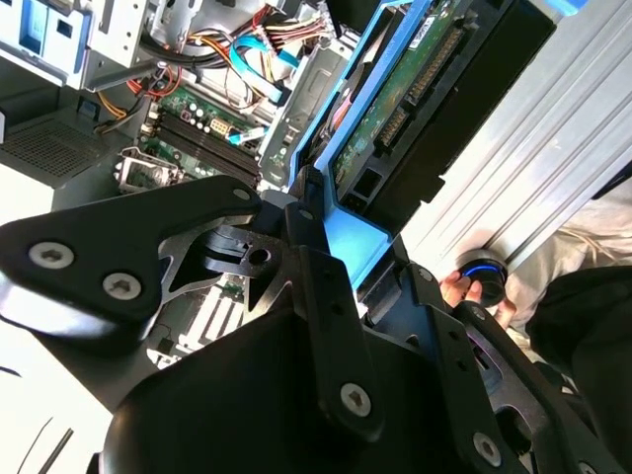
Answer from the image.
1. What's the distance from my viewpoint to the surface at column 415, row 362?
8.9 centimeters.
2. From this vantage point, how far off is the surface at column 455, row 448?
6.7 centimeters.
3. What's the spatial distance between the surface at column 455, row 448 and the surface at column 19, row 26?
36.3 centimeters.
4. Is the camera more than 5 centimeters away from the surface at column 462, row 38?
Yes.
